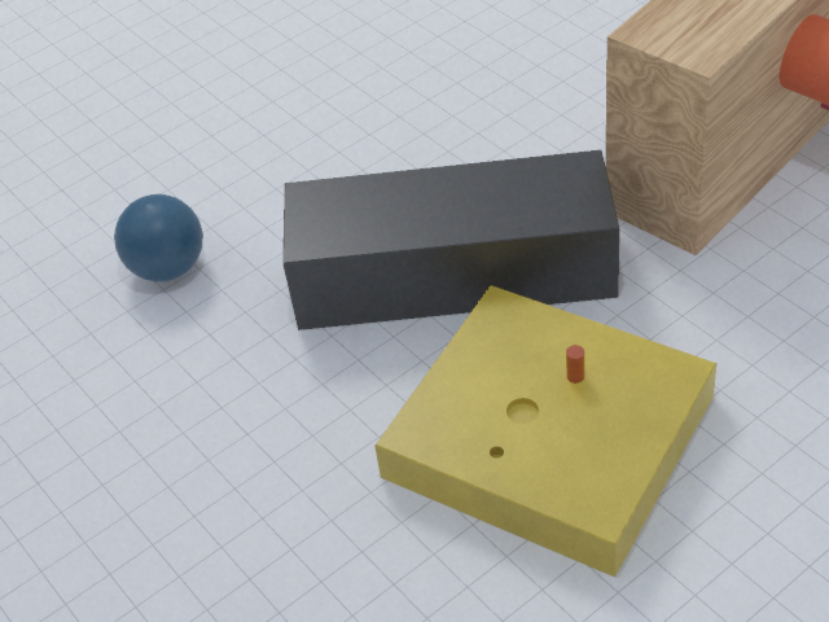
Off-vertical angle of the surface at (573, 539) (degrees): 0 deg
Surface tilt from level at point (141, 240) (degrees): 50 deg
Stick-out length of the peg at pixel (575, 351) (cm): 1.5 centimetres
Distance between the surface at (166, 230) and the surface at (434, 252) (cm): 12.3 centimetres
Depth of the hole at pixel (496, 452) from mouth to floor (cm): 0.5 centimetres
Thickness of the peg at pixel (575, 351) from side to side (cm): 0.7 centimetres
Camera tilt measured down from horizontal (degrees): 46 deg
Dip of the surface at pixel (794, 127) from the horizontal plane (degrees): 90 deg
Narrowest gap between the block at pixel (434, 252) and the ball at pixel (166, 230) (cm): 4.1 centimetres
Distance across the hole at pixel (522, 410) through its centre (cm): 1.3 centimetres
